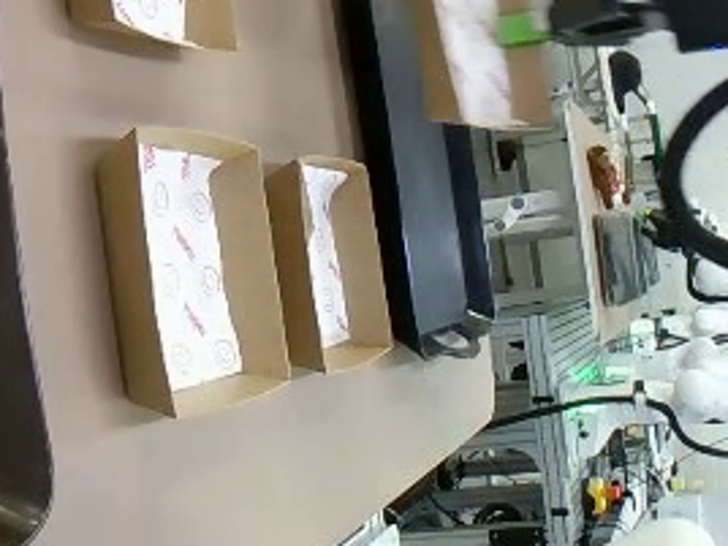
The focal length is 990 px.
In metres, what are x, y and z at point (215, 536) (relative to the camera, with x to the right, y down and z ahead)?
(-0.084, 0.146, 0.532)

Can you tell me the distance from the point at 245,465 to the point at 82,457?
155 millimetres

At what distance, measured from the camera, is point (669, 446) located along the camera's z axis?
3007mm

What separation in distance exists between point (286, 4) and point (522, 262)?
226.3 centimetres

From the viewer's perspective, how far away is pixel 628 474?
112.84 inches

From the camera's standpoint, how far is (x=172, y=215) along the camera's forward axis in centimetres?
54.1

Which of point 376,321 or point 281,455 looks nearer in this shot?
point 281,455

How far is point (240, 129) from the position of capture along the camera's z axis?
630 mm

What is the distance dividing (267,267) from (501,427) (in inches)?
80.86

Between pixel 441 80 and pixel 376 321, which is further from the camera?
pixel 376 321

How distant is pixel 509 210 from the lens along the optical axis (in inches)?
113.14

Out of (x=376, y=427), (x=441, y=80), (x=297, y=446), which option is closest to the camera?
(x=441, y=80)

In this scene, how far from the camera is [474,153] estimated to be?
1.075 m

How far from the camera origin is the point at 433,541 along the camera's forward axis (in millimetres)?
2586

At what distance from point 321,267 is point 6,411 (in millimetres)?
376

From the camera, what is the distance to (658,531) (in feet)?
3.294

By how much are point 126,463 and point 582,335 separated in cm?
257.7

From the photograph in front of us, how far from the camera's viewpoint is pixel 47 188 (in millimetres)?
441

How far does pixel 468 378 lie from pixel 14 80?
2.321ft

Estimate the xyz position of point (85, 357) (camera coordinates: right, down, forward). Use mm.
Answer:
(-131, 38, 449)

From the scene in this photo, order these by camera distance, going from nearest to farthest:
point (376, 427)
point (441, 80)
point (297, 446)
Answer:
point (441, 80), point (297, 446), point (376, 427)

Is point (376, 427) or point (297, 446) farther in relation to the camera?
point (376, 427)

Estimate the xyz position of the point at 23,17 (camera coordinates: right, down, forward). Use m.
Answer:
(-0.160, -0.124, 0.437)
